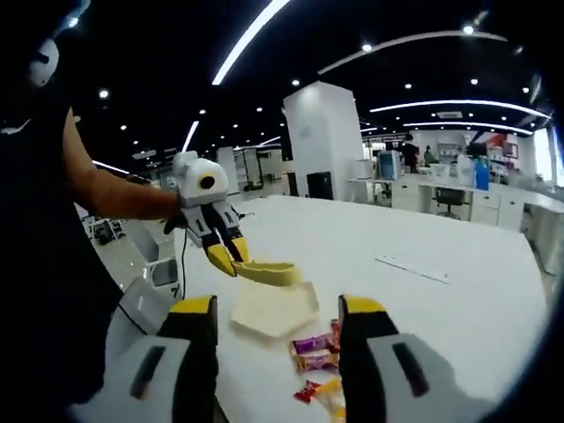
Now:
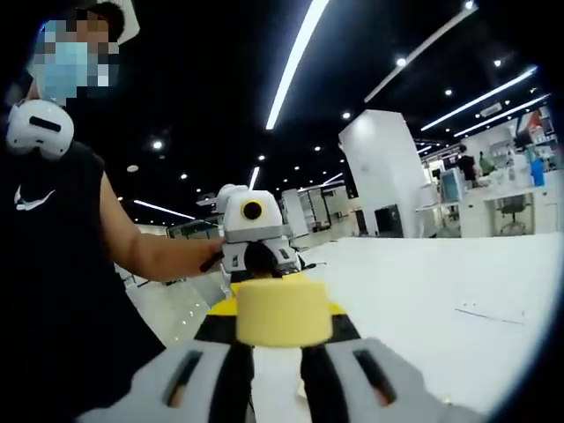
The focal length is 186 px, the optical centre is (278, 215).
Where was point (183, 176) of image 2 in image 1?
[123, 127]
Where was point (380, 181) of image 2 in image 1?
[316, 148]
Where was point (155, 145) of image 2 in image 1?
[101, 94]
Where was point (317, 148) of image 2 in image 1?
[259, 109]
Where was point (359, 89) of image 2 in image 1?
[316, 61]
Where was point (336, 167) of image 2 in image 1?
[275, 130]
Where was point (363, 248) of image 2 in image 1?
[293, 205]
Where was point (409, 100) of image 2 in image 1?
[364, 83]
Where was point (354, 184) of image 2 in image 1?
[290, 148]
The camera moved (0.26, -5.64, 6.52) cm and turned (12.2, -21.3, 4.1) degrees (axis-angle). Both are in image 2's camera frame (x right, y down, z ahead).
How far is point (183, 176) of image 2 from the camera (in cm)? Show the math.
Same point in image 1: (123, 127)
Lens distortion: too large to triangulate
Depth ≈ 383.6 cm
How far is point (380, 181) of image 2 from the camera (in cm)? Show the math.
Same point in image 1: (316, 148)
Lens distortion: too large to triangulate
Depth ≈ 274.0 cm
